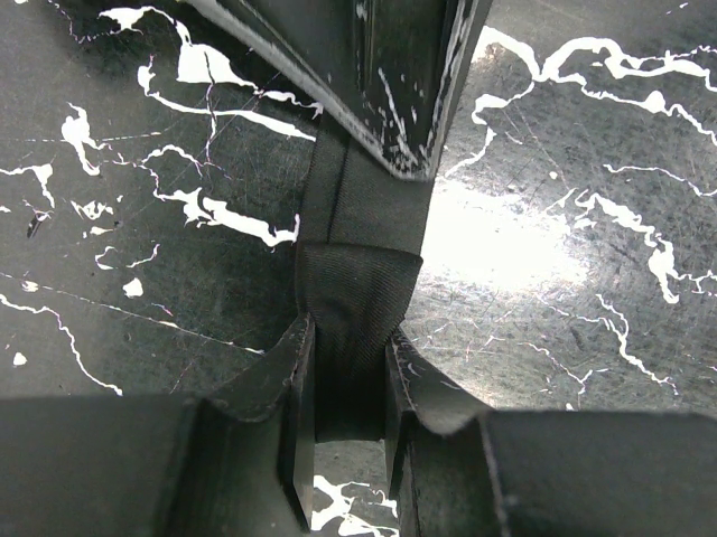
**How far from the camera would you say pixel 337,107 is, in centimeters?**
12.1cm

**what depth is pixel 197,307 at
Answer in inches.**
6.0in

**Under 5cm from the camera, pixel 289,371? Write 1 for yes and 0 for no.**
0

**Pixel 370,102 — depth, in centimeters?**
12.0cm

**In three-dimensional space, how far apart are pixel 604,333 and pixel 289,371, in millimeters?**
123mm

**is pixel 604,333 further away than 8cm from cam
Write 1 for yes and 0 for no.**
1

